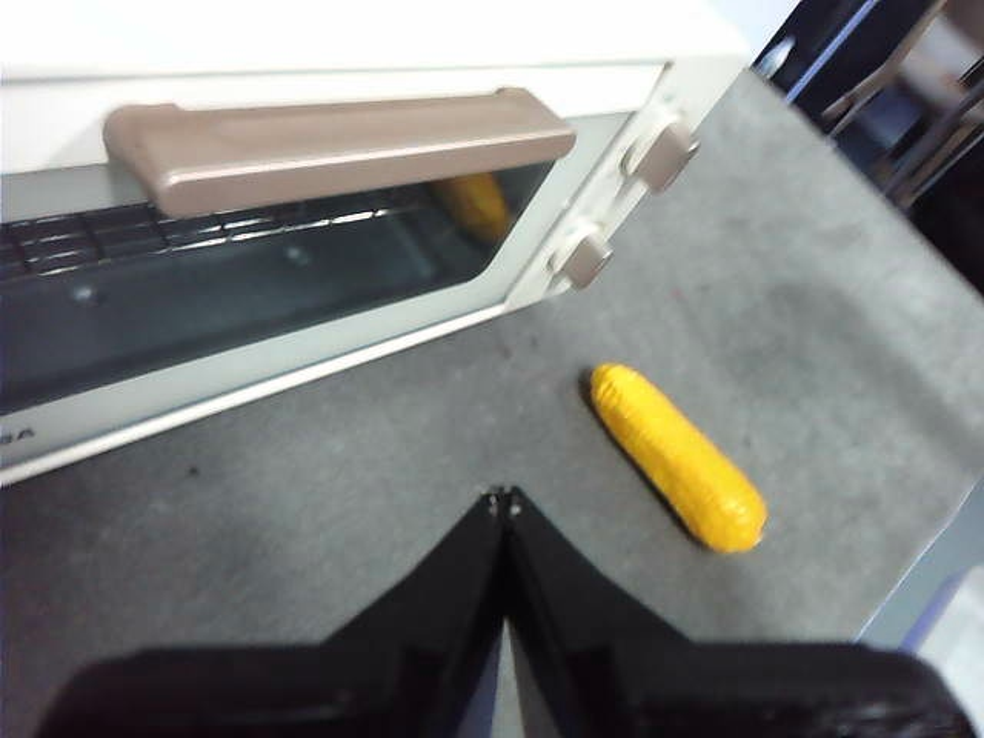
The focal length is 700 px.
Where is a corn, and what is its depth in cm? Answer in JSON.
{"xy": [678, 454], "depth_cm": 40.1}
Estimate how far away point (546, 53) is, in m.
0.230
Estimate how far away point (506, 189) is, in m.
0.296
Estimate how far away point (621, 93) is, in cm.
27.8
